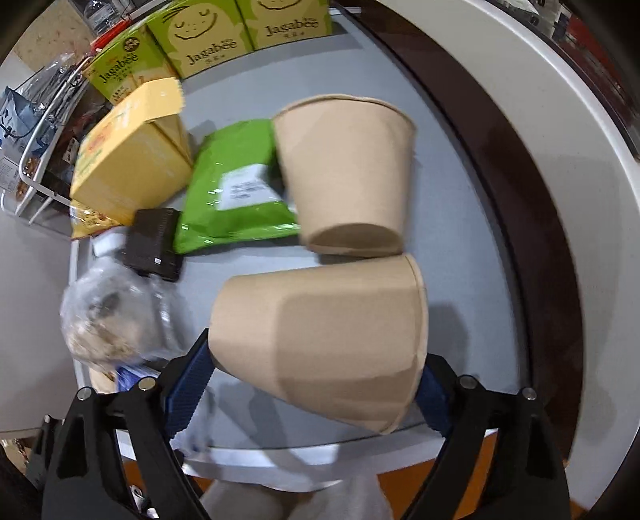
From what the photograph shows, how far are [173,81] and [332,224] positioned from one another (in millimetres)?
176

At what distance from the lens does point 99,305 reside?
0.112 m

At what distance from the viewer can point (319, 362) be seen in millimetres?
81

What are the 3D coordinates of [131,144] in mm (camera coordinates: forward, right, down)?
(113, -115, -81)

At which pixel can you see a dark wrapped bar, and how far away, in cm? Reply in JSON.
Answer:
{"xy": [154, 242], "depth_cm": 14.7}

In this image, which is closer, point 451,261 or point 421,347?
point 421,347

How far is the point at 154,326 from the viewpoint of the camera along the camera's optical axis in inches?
5.10

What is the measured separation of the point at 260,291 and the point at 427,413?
0.082 meters

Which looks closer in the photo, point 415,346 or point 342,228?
point 415,346

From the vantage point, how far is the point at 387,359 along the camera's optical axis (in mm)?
72

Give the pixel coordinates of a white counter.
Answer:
[540,120]

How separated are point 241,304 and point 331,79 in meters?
0.219

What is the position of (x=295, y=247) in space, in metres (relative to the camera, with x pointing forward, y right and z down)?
(0.154, -0.008, -0.014)

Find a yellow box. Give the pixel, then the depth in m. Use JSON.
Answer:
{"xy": [128, 156], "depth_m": 0.119}

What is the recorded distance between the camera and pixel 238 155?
139mm

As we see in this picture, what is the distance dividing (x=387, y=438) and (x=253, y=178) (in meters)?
0.174

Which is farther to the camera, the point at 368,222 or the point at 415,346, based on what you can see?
the point at 368,222

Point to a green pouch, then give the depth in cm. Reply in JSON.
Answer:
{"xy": [236, 196], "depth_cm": 13.3}

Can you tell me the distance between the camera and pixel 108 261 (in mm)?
144

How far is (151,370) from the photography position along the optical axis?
0.434 feet

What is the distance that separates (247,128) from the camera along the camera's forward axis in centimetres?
14.7
